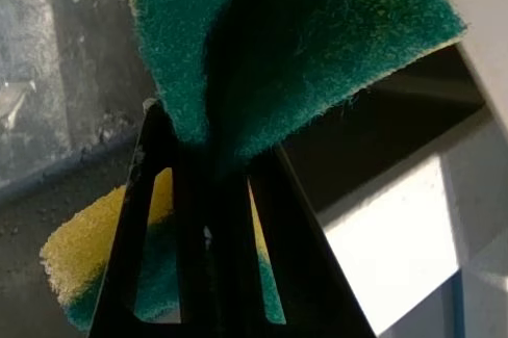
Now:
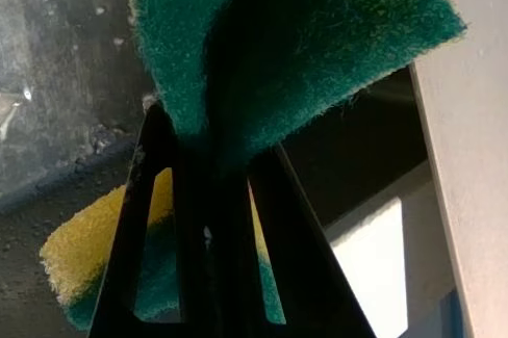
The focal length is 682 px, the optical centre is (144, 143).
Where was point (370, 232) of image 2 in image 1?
[368, 213]
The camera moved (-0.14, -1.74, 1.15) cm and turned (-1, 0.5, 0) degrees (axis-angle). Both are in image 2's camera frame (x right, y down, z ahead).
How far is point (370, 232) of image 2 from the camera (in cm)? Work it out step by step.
In image 1: (368, 213)
Lens distortion: small
Without the rotation = (368, 213) rotated by (1, -0.5, 0) degrees = (361, 201)
Parallax in y = 201 - 232 = -31 px
Pixels from centre = 201 - 143 = 58 px
Depth = (focal length · move down - pixels from centre · move ahead) / parallax = (682 · (-1.74) - 58 · 1.15) / (-31) = (-1186.68 - 66.7) / (-31) = -1253.38 / (-31) = 40.4 cm
